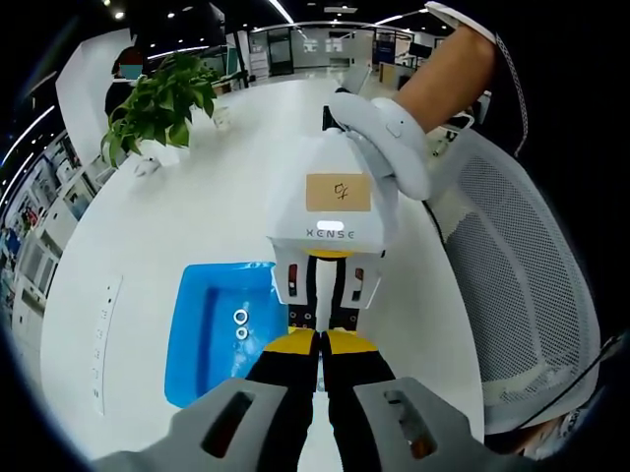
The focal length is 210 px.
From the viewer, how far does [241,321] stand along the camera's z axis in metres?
0.221

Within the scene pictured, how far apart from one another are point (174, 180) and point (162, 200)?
0.259 ft

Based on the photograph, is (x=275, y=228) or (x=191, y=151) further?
(x=191, y=151)

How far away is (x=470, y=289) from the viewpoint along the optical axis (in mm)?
258

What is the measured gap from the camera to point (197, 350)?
0.623 feet

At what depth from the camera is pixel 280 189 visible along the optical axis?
85 millimetres

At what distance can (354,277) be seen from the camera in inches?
6.03

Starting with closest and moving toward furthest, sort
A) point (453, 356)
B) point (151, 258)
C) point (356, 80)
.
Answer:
point (453, 356) → point (151, 258) → point (356, 80)

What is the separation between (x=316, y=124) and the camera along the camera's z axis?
57.9 cm

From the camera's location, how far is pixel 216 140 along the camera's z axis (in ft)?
1.871

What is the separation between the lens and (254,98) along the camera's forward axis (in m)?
0.929

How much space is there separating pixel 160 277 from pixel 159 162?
47.5cm

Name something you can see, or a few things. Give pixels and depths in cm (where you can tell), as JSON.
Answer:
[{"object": "mesh office chair", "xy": [533, 284]}, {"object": "container", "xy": [203, 355], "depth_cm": 19.0}]

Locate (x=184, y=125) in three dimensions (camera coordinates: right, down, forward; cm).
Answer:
(-33.9, -28.1, 38.7)

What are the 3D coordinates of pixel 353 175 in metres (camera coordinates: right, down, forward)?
(0.014, -0.024, 0.078)

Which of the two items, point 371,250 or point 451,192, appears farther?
point 451,192

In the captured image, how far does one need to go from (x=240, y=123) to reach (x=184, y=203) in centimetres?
44.3

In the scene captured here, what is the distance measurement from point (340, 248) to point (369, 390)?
56 mm
